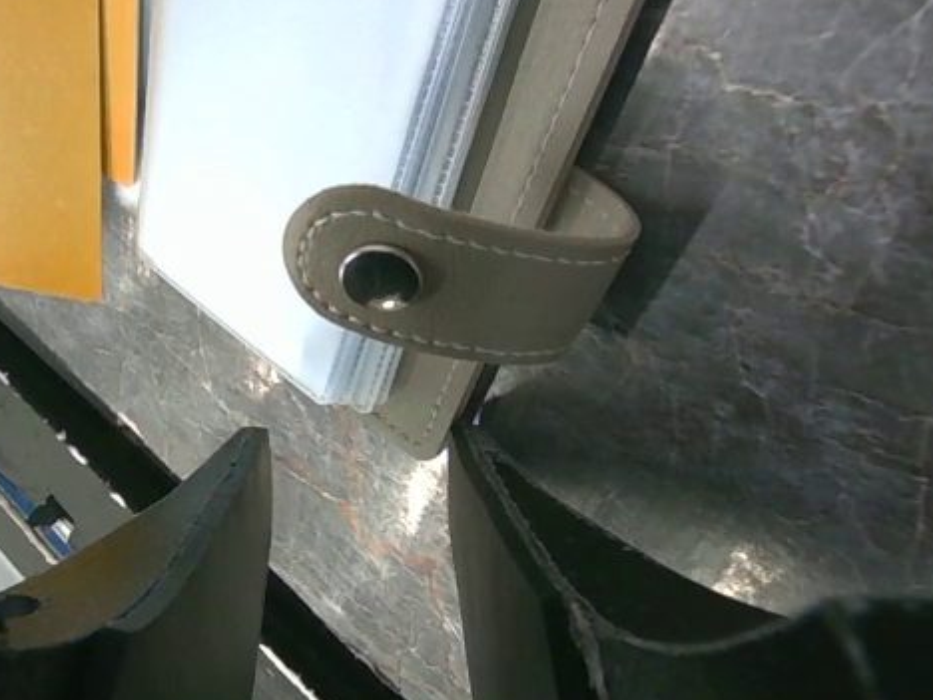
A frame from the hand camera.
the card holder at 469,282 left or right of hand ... right
